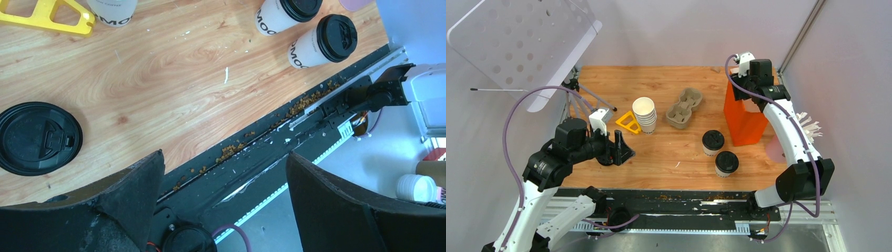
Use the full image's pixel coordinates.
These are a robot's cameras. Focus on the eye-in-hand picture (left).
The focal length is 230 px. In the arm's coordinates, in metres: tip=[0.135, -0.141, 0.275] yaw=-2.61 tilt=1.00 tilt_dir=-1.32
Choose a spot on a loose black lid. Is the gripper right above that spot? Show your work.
Loose black lid: pixel (37, 137)
Where the gripper would land: (164, 145)
Gap right in the picture ≈ -0.166 m
Gap up in the picture ≈ 0.010 m
Picture right, in the arm's axes = (cos(yaw), sin(yaw)) = (cos(-2.61), sin(-2.61)) = (-0.862, -0.507)
Picture up, in the arm's axes = (-sin(yaw), cos(yaw)) = (0.507, -0.862)
Move = gap right × picture right + gap up × picture up = -0.166 × (-0.862, -0.507) + 0.010 × (0.507, -0.862) = (0.148, 0.076) m
Target = tip + move = (0.135, -0.141) + (0.148, 0.076) = (0.283, -0.065) m
Length of the move = √(0.148² + 0.076²) = 0.166 m
Lined up (within 0.02 m)? 0.166 ≥ 0.02, so no
